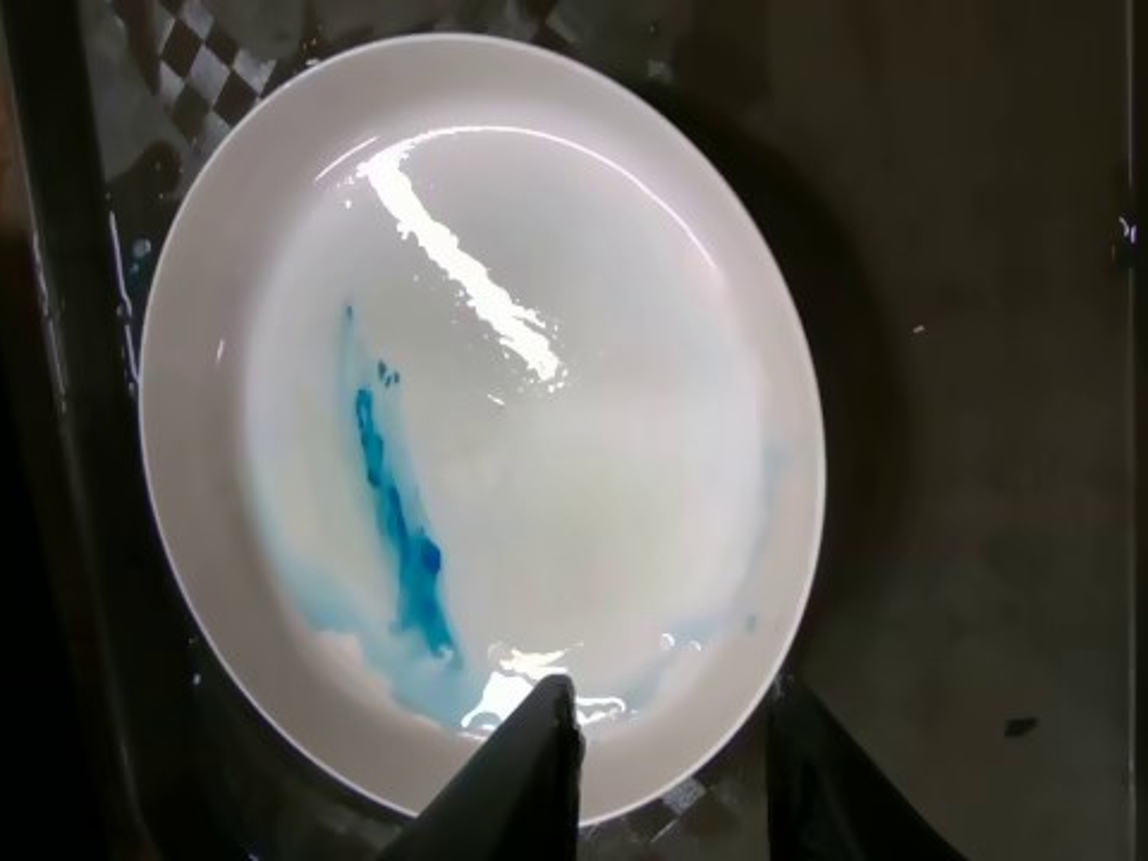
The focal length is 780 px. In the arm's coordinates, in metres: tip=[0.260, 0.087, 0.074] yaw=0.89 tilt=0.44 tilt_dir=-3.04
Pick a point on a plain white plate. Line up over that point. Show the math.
Plain white plate: at (484, 422)
Where the gripper would land: (787, 549)
Error right in the image ≈ -0.077 m
Error up in the image ≈ 0.024 m
Image right, in the arm's axes = (cos(yaw), sin(yaw)) = (cos(0.89), sin(0.89)) = (0.629, 0.777)
Image up, in the arm's axes = (-sin(yaw), cos(yaw)) = (-0.777, 0.629)
Move = error right · image right + error up · image up = -0.077 · (0.629, 0.777) + 0.024 · (-0.777, 0.629) = (-0.067, -0.045) m
Target = tip + move = (0.260, 0.087) + (-0.067, -0.045) = (0.193, 0.042) m
Distance to move = √((-0.067)² + (-0.045)²) = 0.081 m
Lined up before the move (within 0.02 m)? 0.081 ≥ 0.02, so no
